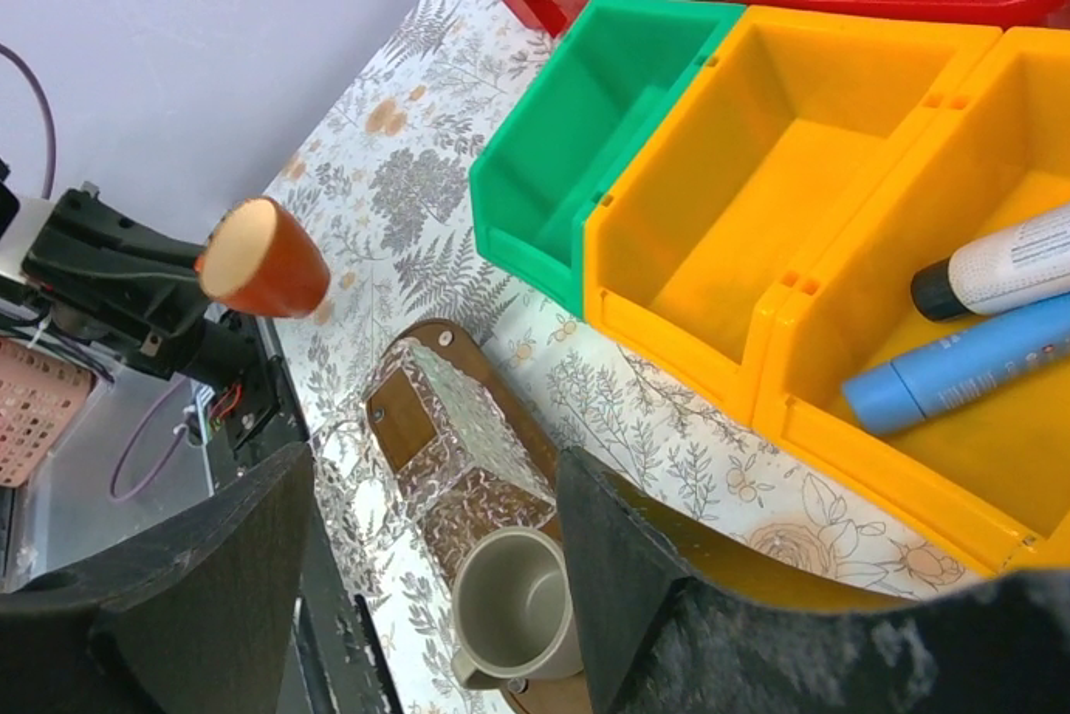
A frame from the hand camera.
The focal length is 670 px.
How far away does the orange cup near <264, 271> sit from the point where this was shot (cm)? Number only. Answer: 34.7
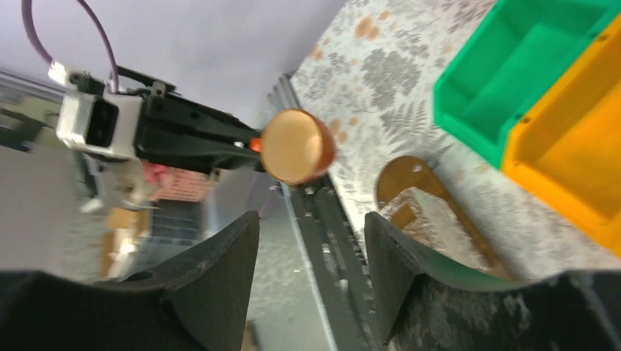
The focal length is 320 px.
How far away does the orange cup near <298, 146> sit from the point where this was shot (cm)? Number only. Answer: 26.8
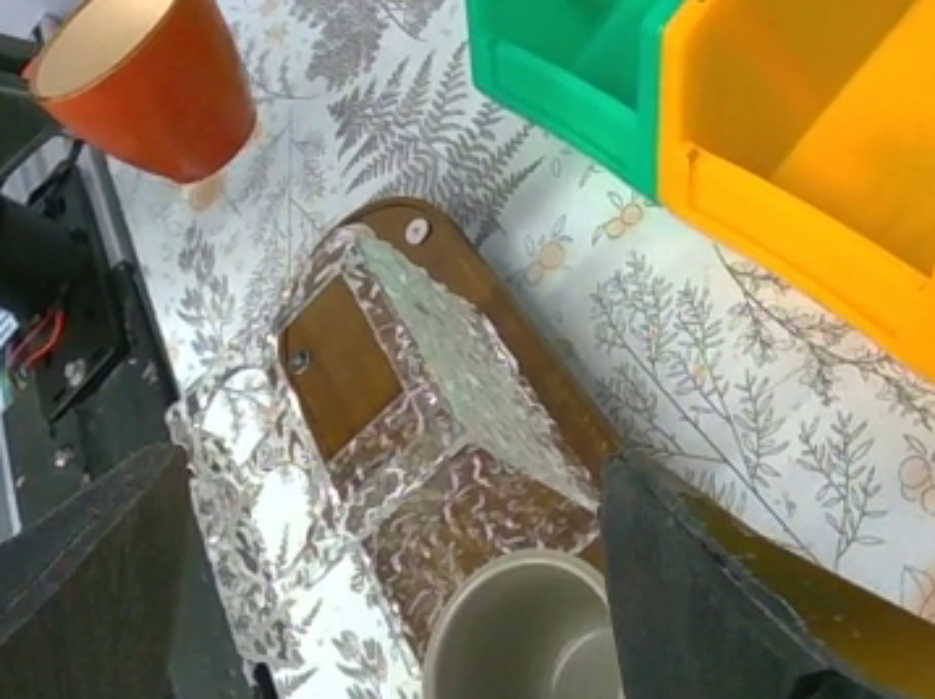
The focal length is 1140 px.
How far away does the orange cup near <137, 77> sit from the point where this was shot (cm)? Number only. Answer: 33.5
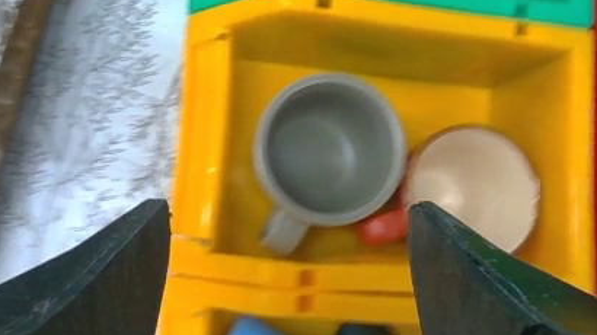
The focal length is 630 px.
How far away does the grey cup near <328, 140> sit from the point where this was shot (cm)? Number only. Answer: 30.1
